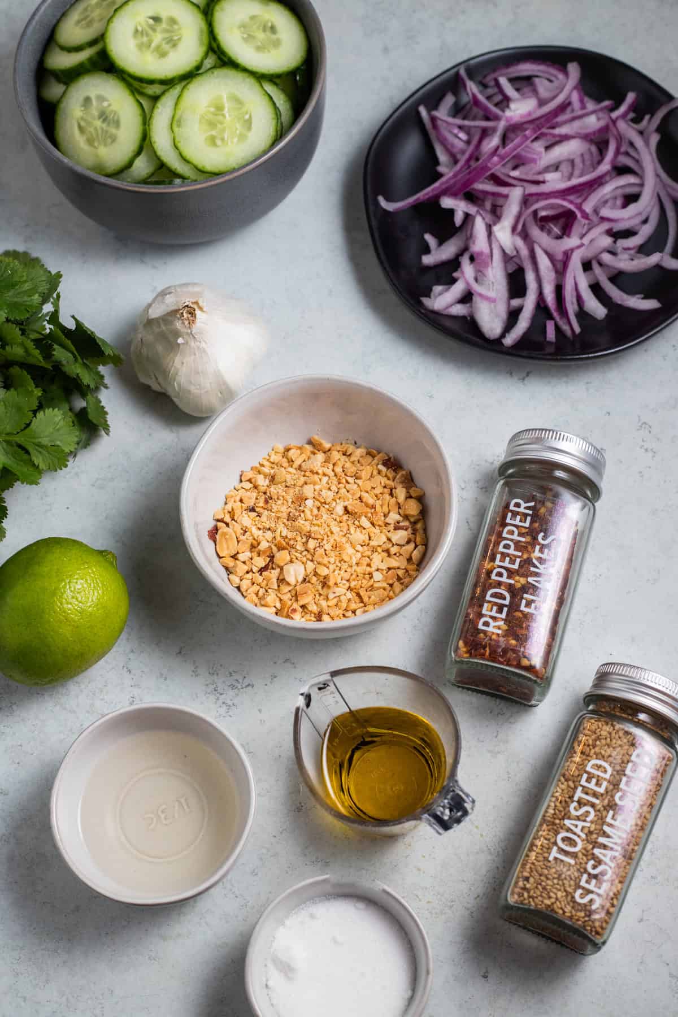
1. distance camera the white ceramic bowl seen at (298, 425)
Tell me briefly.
Around 23.1 in.
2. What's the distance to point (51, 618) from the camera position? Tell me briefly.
Maybe 20.6 in.
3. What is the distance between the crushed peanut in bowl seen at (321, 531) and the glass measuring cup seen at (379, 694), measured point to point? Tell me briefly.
About 2.6 in, straight-line.
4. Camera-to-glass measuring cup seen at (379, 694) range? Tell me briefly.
I'd say 21.3 in.
